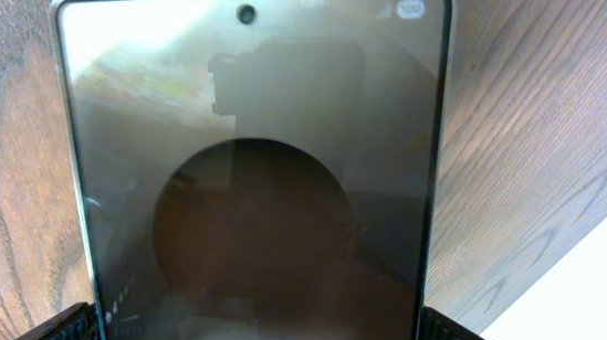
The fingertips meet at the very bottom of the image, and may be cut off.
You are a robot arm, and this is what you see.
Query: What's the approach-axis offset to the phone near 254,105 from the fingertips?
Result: 7 mm more.
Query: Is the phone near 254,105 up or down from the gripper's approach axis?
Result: Move the gripper up.
